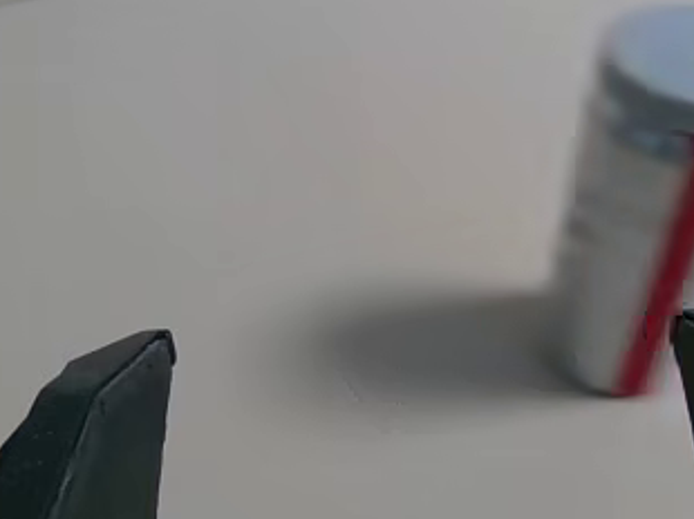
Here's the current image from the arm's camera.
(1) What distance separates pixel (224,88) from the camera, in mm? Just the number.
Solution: 437
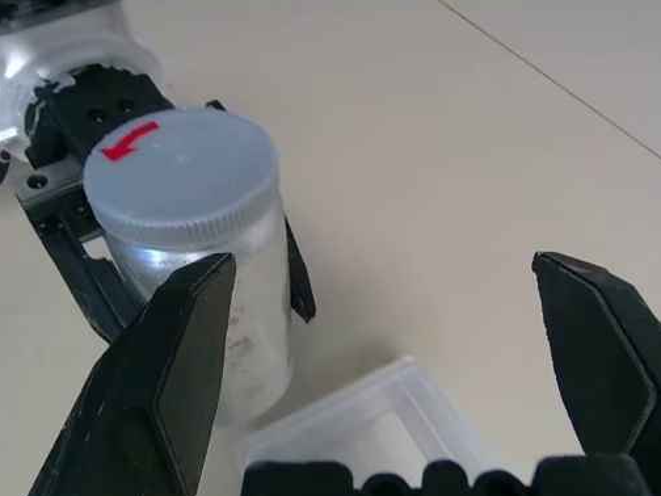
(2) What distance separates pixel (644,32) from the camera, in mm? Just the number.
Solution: 672
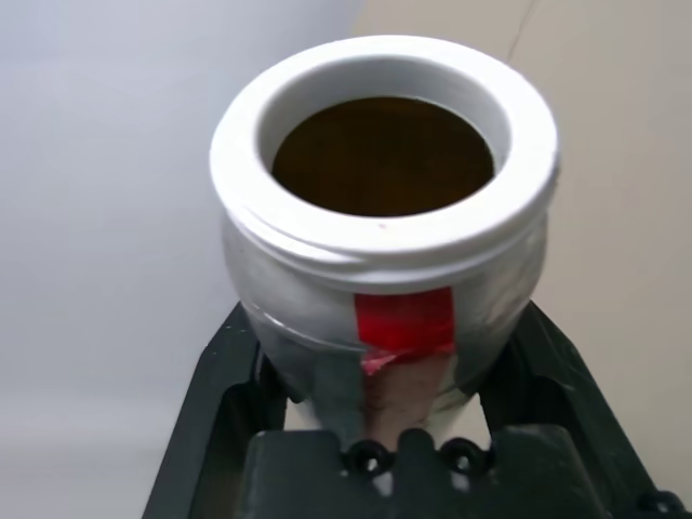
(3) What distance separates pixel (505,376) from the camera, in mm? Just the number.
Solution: 87
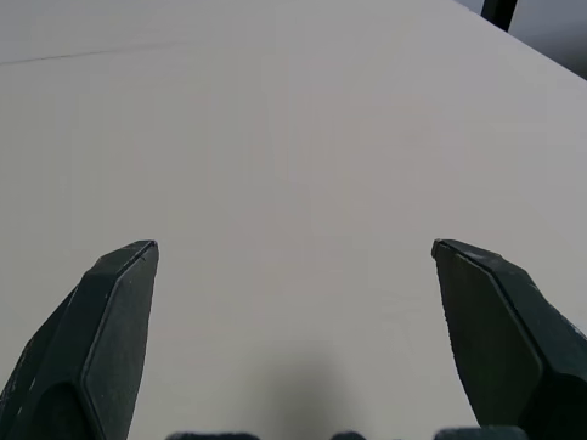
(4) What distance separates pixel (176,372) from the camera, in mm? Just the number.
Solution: 176
